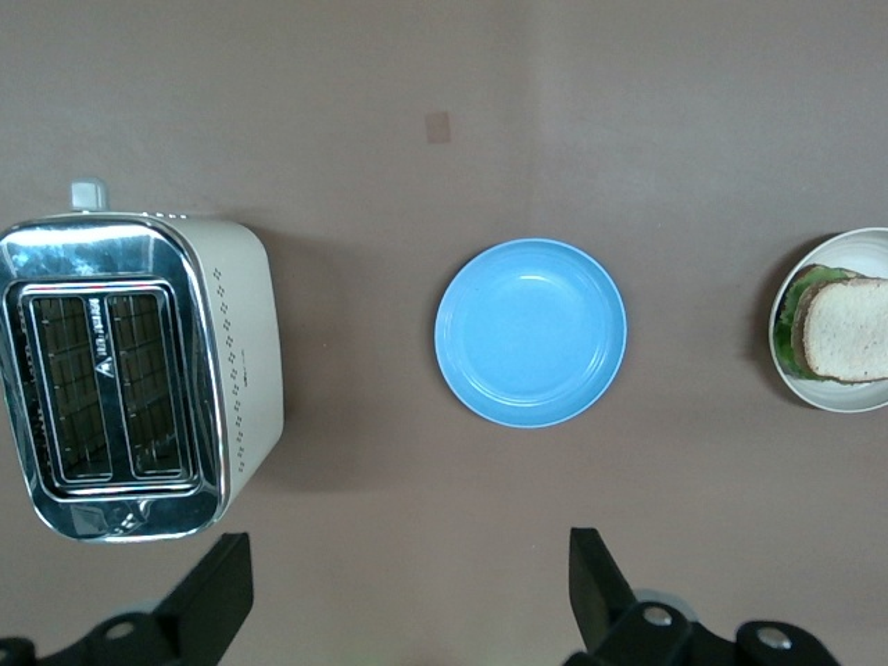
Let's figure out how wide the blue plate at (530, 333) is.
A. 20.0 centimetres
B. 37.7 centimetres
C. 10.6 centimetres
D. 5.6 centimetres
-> A
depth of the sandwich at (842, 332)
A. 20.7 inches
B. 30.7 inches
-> A
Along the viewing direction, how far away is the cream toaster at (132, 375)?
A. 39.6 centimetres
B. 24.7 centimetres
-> A
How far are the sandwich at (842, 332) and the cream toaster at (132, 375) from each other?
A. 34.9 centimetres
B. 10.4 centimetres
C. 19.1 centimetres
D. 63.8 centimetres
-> D
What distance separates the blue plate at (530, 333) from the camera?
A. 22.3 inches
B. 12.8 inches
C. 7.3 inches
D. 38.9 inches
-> A
